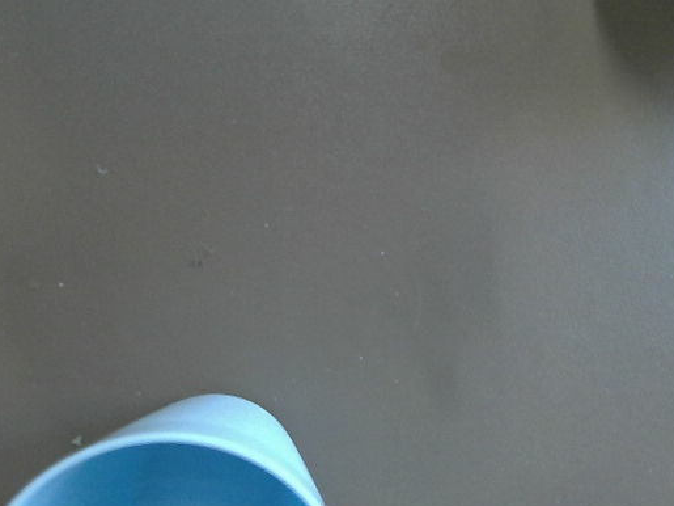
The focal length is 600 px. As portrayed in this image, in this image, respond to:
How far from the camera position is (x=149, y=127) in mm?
203

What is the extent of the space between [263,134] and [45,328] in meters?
0.097

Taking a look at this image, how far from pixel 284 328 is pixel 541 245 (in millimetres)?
94

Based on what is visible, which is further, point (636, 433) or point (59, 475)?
point (636, 433)

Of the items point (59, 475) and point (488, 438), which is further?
point (488, 438)

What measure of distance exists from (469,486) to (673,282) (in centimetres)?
10.2

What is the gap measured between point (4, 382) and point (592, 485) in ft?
0.663

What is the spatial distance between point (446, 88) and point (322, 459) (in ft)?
0.441

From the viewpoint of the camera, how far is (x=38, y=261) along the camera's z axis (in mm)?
199

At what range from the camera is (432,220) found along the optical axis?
210 millimetres

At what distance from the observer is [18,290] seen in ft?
0.651

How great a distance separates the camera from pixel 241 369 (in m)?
0.203

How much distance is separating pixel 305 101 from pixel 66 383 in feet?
0.405

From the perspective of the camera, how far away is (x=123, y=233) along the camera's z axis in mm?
201

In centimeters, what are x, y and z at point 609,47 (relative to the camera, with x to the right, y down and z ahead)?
(9.7, -7.3, 21.6)

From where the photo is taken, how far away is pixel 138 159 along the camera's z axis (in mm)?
202

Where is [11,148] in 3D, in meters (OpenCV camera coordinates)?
(-0.108, -0.035, 0.199)

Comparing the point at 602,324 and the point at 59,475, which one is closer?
the point at 59,475

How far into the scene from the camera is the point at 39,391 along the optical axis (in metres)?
0.198

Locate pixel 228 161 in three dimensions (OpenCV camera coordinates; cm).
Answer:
(-3.7, -3.1, 20.5)

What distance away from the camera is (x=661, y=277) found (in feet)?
0.708
